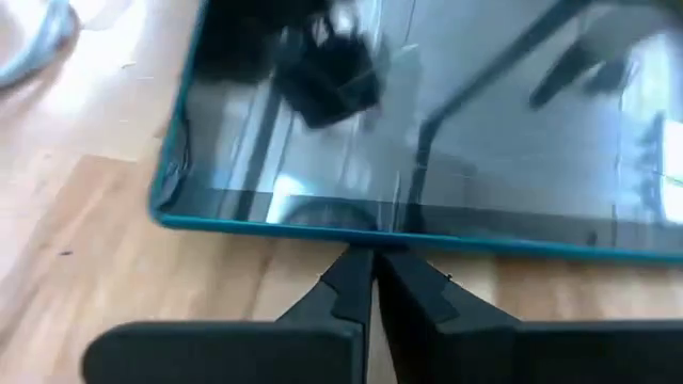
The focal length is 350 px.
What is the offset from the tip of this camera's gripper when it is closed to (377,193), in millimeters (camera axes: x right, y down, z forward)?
(1, -20, 4)

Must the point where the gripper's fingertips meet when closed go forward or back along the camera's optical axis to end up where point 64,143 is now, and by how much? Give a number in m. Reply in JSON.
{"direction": "forward", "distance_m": 0.034}

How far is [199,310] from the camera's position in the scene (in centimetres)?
11.3

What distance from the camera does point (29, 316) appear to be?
113mm

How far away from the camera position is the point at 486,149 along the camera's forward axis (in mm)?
122

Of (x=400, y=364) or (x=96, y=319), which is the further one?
(x=96, y=319)

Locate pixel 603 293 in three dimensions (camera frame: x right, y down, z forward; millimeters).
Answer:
(88, 33, 116)

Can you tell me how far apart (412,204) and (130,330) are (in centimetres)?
9.1

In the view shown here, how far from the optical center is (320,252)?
0.121 m

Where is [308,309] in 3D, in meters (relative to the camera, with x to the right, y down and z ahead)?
(-0.006, 0.021, 0.062)

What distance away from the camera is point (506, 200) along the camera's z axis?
4.57 inches

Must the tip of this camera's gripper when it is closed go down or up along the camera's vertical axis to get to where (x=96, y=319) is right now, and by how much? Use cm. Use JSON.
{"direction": "down", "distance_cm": 2.2}

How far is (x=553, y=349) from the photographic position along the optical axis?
0.115ft

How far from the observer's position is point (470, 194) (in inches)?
4.56

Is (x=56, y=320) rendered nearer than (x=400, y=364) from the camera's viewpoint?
No

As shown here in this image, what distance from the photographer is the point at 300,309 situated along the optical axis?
0.062m

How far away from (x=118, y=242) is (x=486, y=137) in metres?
0.138

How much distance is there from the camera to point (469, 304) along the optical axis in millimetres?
64

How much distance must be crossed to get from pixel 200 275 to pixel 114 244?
0.035 m

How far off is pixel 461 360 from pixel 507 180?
0.284 feet

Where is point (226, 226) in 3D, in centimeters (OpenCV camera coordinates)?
(-3.4, 0.9, 10.1)

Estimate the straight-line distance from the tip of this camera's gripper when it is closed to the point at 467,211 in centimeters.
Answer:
3.4

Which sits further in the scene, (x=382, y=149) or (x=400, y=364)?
(x=382, y=149)
